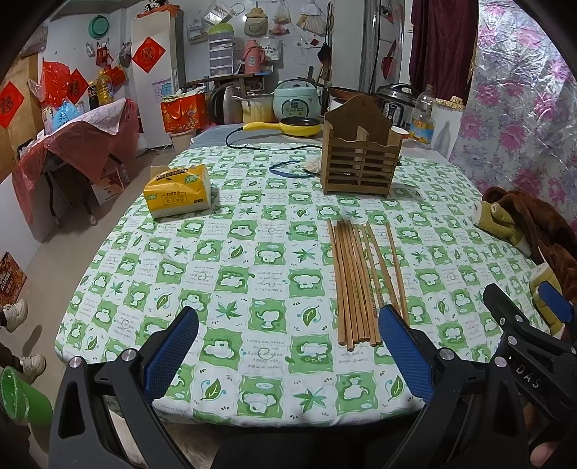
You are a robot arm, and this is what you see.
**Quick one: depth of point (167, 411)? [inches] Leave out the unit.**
6.1

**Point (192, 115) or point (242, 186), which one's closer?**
point (242, 186)

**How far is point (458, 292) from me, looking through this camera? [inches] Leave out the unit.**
10.3

